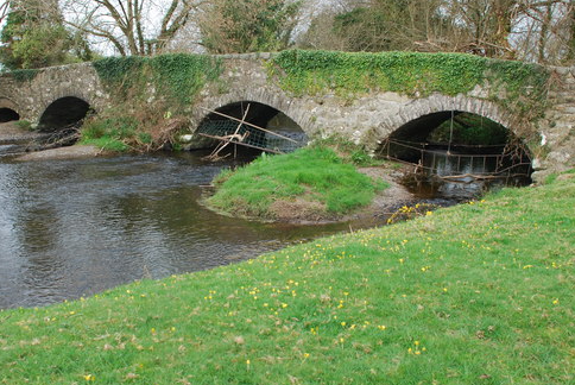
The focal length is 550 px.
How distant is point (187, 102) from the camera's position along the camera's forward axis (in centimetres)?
2170

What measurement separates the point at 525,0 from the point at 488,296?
54.5 feet

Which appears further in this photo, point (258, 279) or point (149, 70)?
point (149, 70)

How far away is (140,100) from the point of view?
23.1 m

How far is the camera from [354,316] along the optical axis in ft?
17.3

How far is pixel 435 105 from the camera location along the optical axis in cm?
1604

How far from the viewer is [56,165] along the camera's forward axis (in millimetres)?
18303

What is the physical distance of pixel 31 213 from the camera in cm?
1224

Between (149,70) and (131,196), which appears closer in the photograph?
(131,196)

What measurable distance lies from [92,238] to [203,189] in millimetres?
4762

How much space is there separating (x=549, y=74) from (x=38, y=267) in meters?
13.0

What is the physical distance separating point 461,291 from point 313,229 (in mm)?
5784

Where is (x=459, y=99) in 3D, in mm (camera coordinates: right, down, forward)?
(4777, -2609, 15610)

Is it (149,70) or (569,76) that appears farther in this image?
(149,70)

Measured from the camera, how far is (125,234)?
10.9 m

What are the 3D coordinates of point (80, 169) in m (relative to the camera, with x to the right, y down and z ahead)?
(-6.80, -0.76, 17.69)

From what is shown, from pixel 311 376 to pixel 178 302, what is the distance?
2173 mm

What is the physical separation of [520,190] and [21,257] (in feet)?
33.4

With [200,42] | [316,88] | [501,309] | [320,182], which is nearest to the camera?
[501,309]

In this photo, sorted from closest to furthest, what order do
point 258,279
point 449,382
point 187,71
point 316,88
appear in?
point 449,382 < point 258,279 < point 316,88 < point 187,71

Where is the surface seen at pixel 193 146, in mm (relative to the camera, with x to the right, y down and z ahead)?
(-3886, -1880, 22390)

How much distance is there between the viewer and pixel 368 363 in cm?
432

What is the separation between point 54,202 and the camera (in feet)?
43.7
